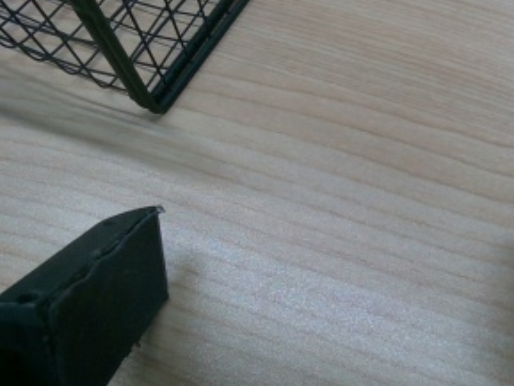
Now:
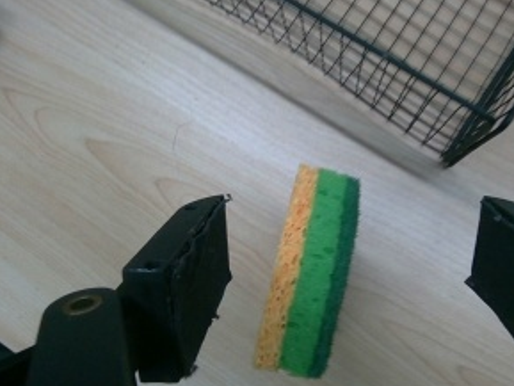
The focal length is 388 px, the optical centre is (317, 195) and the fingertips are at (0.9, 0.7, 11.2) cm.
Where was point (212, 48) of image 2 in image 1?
out of view
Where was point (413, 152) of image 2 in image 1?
[92, 105]
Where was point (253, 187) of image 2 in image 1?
out of view
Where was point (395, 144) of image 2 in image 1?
[57, 99]
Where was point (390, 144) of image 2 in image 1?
[48, 101]
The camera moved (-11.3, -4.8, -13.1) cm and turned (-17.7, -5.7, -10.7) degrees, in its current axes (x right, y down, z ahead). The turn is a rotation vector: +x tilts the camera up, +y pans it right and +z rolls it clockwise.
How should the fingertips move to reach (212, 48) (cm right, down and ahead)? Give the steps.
Match in image 1: out of view, so can't triangulate
Depth ≈ 25.9 cm
Right of the camera = (x − centre x) × depth ÷ focal length = (212 − 317) × 25.9 ÷ 388 = -7.0 cm
Down from the camera = (y − centre y) × depth ÷ focal length = (48 − 195) × 25.9 ÷ 388 = -9.8 cm
Offset = (right, down, depth) − fingertips = (-7.0, -9.8, 25.9) − (0.9, 0.7, 11.2) = (-7.9, -10.5, 14.7) cm
Between the fingers? no
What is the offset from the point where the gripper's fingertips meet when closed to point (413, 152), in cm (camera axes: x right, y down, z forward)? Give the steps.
Match in image 1: (92, 105)
Lens distortion: small
With the camera's turn undone = (92, 105) rotated by (17.7, 5.7, 10.7) degrees = (146, -69)
Shift in x = 146 − 413 = -267 px
Pixels from centre = 146 − 317 = -171 px
Depth = (focal length × move right − pixels from centre × move ahead) ÷ shift = (388 × (-11.3) − (-171) × (-13.1)) ÷ (-267) = (-4384.4 − 2240.1) ÷ (-267) = -6624.5 ÷ (-267) = 24.8 cm
Right of the camera = (x − centre x) × depth ÷ focal length = (413 − 317) × 24.8 ÷ 388 = 6.1 cm
Down from the camera = (y − centre y) × depth ÷ focal length = (152 − 195) × 24.8 ÷ 388 = -2.7 cm
Offset = (right, down, depth) − fingertips = (6.1, -2.7, 24.8) − (0.9, 0.7, 11.2) = (5.2, -3.4, 13.6) cm
Between the fingers? no
